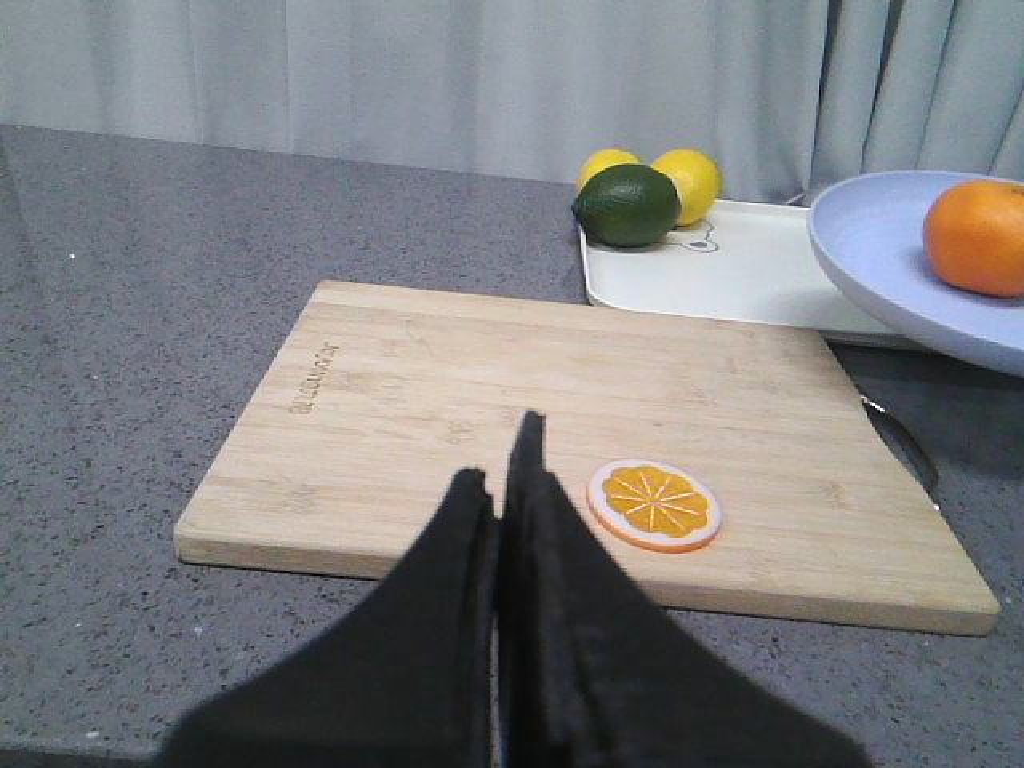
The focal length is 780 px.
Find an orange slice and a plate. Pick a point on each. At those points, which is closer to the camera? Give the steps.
Orange slice: at (648, 503), depth ≈ 34.2 cm
Plate: at (866, 220), depth ≈ 51.8 cm
Comparison: 34.2 < 51.8
Answer: orange slice
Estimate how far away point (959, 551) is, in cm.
34.4
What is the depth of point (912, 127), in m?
0.769
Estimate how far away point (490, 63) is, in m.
0.757
